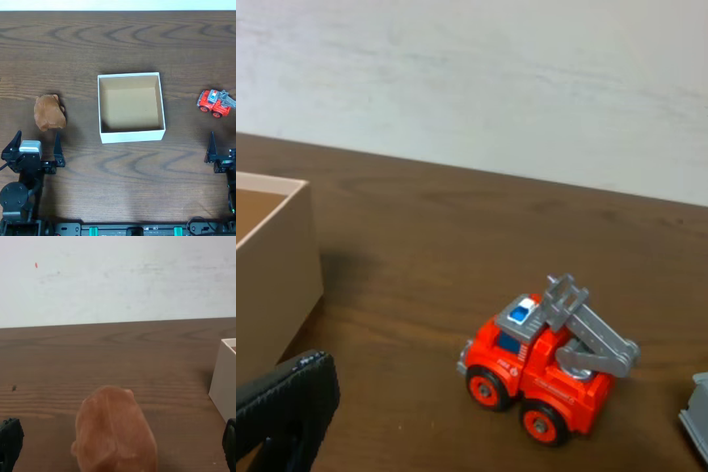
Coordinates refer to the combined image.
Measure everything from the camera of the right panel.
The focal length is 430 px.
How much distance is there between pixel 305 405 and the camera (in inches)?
3.53

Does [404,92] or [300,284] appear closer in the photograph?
[300,284]

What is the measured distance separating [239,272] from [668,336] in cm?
31.7

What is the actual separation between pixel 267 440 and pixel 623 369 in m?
0.19

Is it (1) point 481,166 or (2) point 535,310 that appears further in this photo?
(1) point 481,166

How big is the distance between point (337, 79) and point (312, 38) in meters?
0.05

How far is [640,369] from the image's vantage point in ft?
1.04

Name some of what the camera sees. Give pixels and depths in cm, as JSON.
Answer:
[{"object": "red fire truck", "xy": [543, 361], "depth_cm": 24.9}]

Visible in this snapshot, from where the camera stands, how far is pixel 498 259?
16.93 inches

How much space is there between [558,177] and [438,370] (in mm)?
373

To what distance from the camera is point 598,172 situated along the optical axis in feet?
1.92

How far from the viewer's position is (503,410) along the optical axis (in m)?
0.28

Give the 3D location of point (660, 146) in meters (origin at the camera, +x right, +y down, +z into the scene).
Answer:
(0.257, -0.123, 0.550)

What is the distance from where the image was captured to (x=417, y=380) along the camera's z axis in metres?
0.30

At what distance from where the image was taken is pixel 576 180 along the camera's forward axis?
0.60m

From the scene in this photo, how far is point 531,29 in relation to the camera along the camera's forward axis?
51.3 centimetres

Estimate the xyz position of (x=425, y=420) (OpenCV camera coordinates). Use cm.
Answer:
(-2.8, 11.7, 27.6)

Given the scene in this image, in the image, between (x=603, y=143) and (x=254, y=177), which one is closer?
(x=254, y=177)
